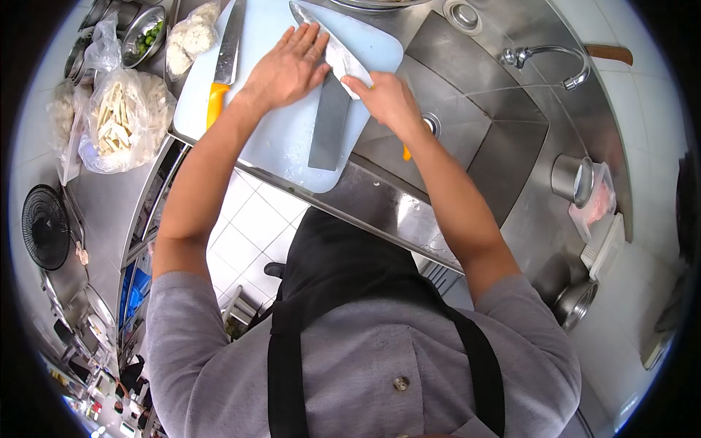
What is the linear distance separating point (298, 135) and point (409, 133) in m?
0.199

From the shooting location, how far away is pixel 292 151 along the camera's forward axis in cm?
39.4

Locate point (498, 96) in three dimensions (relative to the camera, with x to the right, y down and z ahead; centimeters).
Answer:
(51.1, -39.7, 59.4)

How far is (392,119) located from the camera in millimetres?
303

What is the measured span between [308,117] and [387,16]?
270 millimetres

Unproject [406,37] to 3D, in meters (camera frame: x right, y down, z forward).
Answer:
(0.108, -0.349, 0.349)

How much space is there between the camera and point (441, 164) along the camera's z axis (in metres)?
0.293

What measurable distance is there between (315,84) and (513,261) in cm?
39.4

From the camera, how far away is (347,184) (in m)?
0.452

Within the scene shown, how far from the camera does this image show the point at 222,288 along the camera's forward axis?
153.6 centimetres

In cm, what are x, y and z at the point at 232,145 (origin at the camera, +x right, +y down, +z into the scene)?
(-15.6, -8.2, 25.1)

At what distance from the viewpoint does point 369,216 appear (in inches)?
19.02

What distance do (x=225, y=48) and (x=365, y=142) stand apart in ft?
1.709

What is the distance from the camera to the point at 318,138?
367mm

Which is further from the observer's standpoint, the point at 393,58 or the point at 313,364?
the point at 393,58

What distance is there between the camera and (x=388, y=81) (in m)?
0.297

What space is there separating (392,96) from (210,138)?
0.260 meters

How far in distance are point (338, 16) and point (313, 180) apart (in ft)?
1.085

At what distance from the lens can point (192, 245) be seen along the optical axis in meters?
0.207
